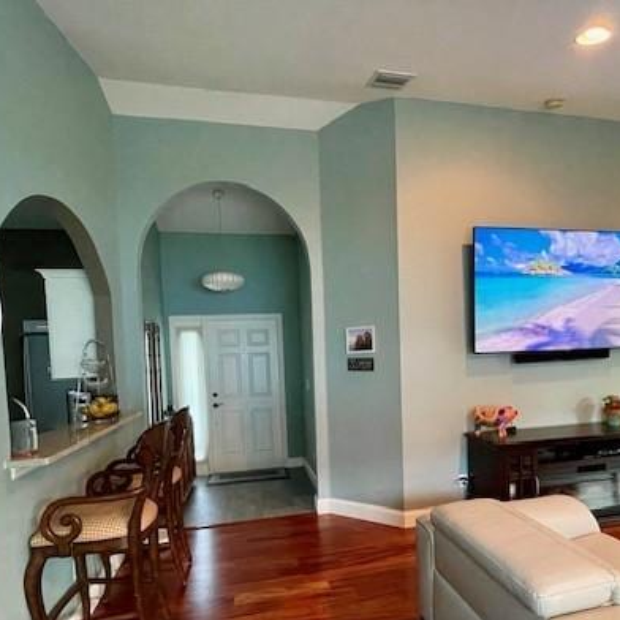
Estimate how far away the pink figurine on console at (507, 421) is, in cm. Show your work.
Endpoints: (509, 405), (506, 437)
Physical size ≈ 26.0 cm
Apparent size = √((509 − 506)² + (437 − 405)²) = 32 px
Focal length ≈ 520 px
Depth = focal length × physical size ÷ apparent size = 520 × 26.0 ÷ 32 = 422.5 cm
